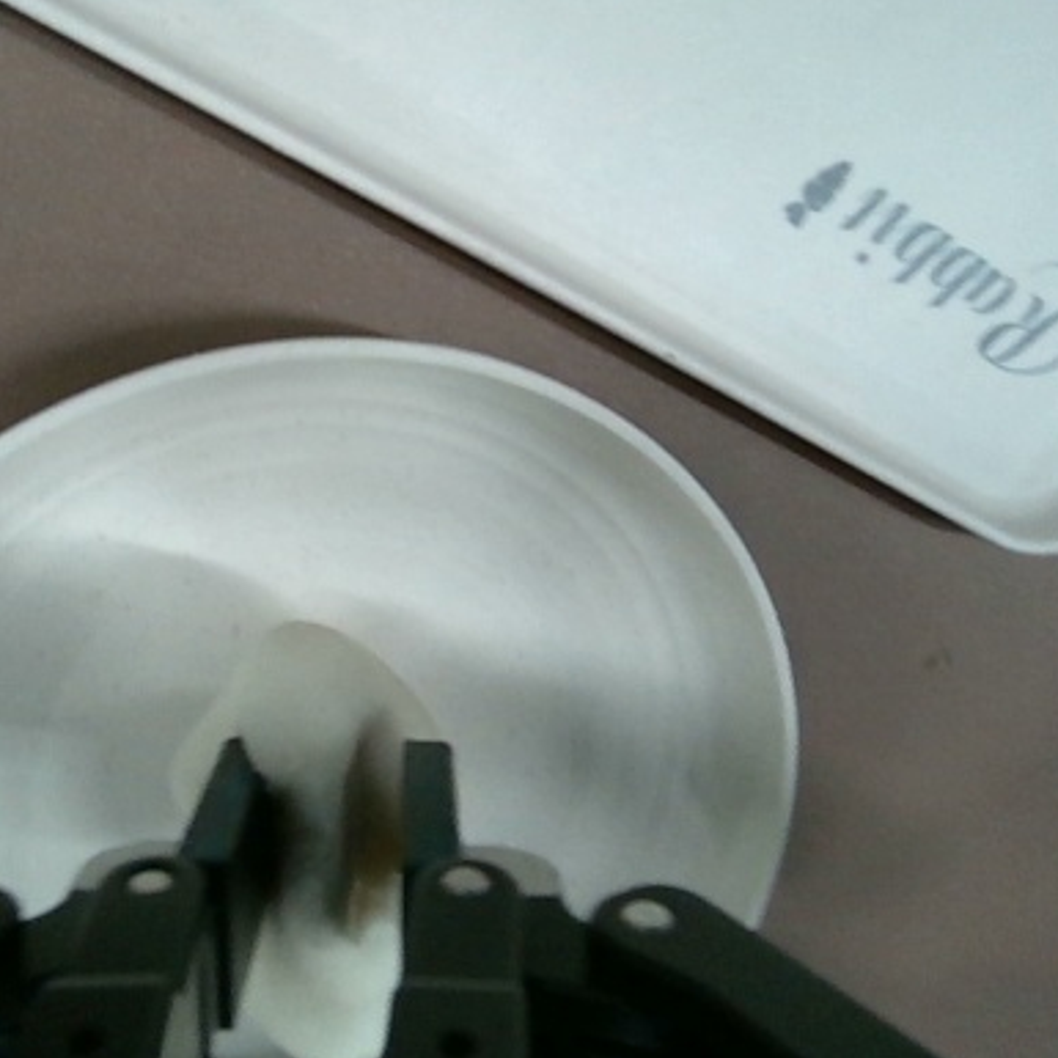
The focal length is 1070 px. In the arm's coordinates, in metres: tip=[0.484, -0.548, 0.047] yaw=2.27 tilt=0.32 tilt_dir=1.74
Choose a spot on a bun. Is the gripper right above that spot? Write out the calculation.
Bun: pixel (311, 696)
Going straight down, the gripper lands at: (334, 845)
Gap right in the image ≈ -0.002 m
Gap up in the image ≈ 0.024 m
Image right, in the arm's axes = (cos(yaw), sin(yaw)) = (cos(2.27), sin(2.27)) = (-0.644, 0.765)
Image up, in the arm's axes = (-sin(yaw), cos(yaw)) = (-0.765, -0.644)
Move = gap right × image right + gap up × image up = -0.002 × (-0.644, 0.765) + 0.024 × (-0.765, -0.644) = (-0.017, -0.017) m
Target = tip + move = (0.484, -0.548) + (-0.017, -0.017) = (0.467, -0.565) m
Length of the move = √((-0.017)² + (-0.017)²) = 0.024 m
Lined up (within 0.02 m)? 0.024 ≥ 0.02, so no
